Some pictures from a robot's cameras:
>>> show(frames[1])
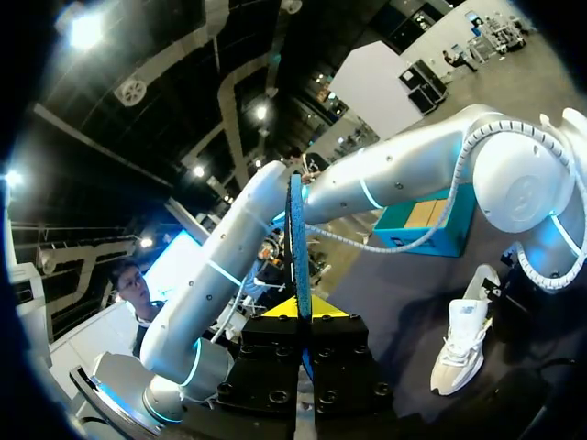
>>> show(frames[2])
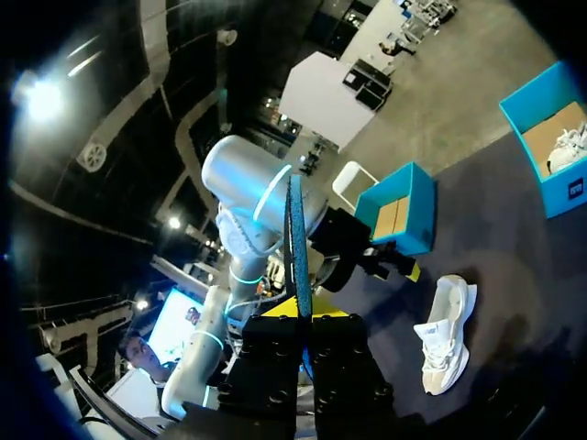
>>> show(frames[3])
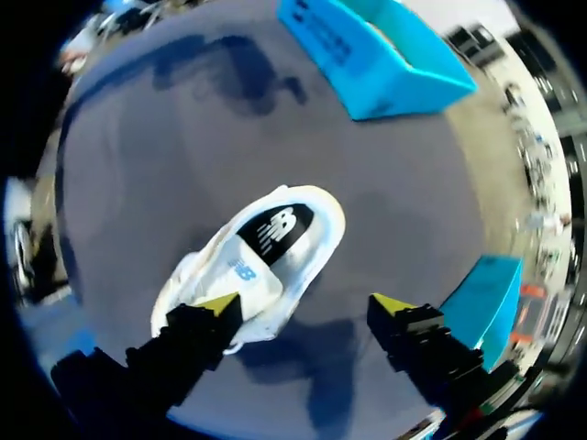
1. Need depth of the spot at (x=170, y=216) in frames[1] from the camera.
Depth: 5.74 meters.
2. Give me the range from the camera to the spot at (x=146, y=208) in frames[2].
Looks like 4.36 meters.
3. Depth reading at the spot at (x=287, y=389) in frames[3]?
About 0.24 meters from the camera.
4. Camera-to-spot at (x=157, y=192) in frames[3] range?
0.21 meters.
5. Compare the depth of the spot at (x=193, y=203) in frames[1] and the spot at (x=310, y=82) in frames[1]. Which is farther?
I think the spot at (x=193, y=203) in frames[1].
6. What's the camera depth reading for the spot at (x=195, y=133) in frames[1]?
That's 4.85 meters.
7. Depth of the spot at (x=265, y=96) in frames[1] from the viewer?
It's roughly 5.72 meters from the lens.
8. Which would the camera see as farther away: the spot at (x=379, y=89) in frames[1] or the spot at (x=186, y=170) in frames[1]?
I think the spot at (x=186, y=170) in frames[1].
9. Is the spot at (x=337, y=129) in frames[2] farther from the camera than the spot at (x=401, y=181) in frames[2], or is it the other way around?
The spot at (x=337, y=129) in frames[2].
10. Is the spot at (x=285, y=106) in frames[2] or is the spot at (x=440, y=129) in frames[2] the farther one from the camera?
The spot at (x=285, y=106) in frames[2] is farther.
